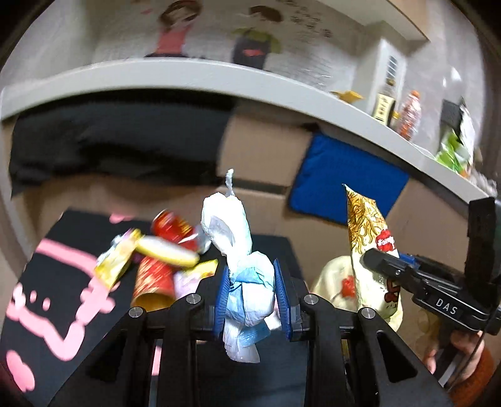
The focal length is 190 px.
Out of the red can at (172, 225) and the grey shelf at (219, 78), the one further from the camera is the red can.
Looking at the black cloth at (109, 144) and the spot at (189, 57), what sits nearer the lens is the black cloth at (109, 144).
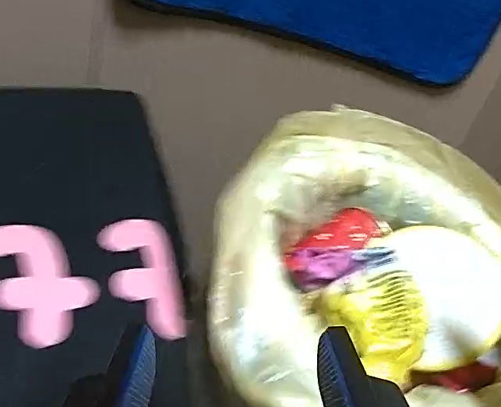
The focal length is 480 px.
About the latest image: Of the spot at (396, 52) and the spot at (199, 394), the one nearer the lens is the spot at (199, 394).
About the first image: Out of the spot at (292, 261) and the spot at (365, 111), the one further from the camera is the spot at (365, 111).
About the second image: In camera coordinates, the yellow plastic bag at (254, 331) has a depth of 221 millimetres.
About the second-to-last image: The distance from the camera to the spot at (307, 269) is 561 millimetres.
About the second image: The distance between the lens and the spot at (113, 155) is 302 millimetres.
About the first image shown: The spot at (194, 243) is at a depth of 313 millimetres.
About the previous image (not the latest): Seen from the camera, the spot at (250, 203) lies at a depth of 418 millimetres.
